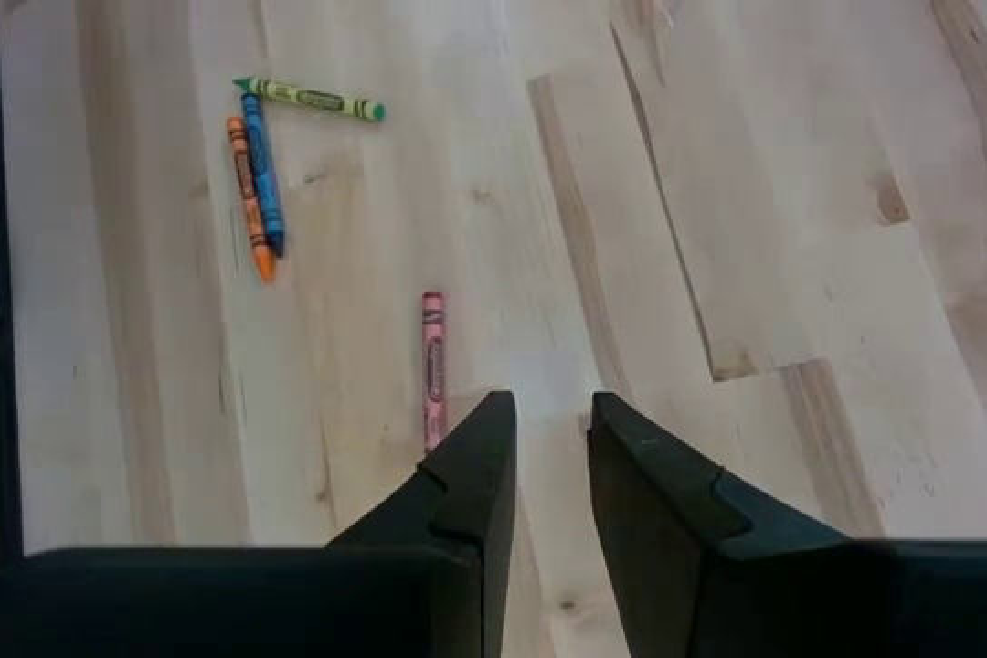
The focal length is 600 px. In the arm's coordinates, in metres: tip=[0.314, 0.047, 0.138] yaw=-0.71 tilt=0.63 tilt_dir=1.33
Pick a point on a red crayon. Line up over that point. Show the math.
Red crayon: at (434, 300)
Going straight down, the gripper lands at: (642, 434)
Offset right in the image ≈ -0.088 m
Offset up in the image ≈ 0.059 m
Image right, in the arm's axes = (cos(yaw), sin(yaw)) = (cos(-0.71), sin(-0.71)) = (0.758, -0.652)
Image up, in the arm's axes = (-sin(yaw), cos(yaw)) = (0.652, 0.758)
Move = offset right × image right + offset up × image up = -0.088 × (0.758, -0.652) + 0.059 × (0.652, 0.758) = (-0.028, 0.102) m
Goal = tip + move = (0.314, 0.047) + (-0.028, 0.102) = (0.286, 0.149) m
Distance to move = √((-0.028)² + 0.102²) = 0.106 m
Already lined up (within 0.02 m)? 0.106 ≥ 0.02, so no
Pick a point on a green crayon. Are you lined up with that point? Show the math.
Green crayon: at (360, 108)
Going straight down, the gripper lands at: (642, 434)
Offset right in the image ≈ -0.127 m
Offset up in the image ≈ 0.159 m
Image right, in the arm's axes = (cos(yaw), sin(yaw)) = (cos(-0.71), sin(-0.71)) = (0.758, -0.652)
Image up, in the arm's axes = (-sin(yaw), cos(yaw)) = (0.652, 0.758)
Move = offset right × image right + offset up × image up = -0.127 × (0.758, -0.652) + 0.159 × (0.652, 0.758) = (0.007, 0.203) m
Goal = tip + move = (0.314, 0.047) + (0.007, 0.203) = (0.321, 0.250) m
Distance to move = √(0.007² + 0.203²) = 0.203 m
Lined up (within 0.02 m)? 0.203 ≥ 0.02, so no
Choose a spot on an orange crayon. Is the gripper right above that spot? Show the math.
Orange crayon: at (236, 127)
Going straight down, the gripper lands at: (642, 434)
Offset right in the image ≈ -0.198 m
Offset up in the image ≈ 0.158 m
Image right, in the arm's axes = (cos(yaw), sin(yaw)) = (cos(-0.71), sin(-0.71)) = (0.758, -0.652)
Image up, in the arm's axes = (-sin(yaw), cos(yaw)) = (0.652, 0.758)
Move = offset right × image right + offset up × image up = -0.198 × (0.758, -0.652) + 0.158 × (0.652, 0.758) = (-0.047, 0.249) m
Goal = tip + move = (0.314, 0.047) + (-0.047, 0.249) = (0.267, 0.296) m
Distance to move = √((-0.047)² + 0.249²) = 0.253 m
Lined up (within 0.02 m)? 0.253 ≥ 0.02, so no
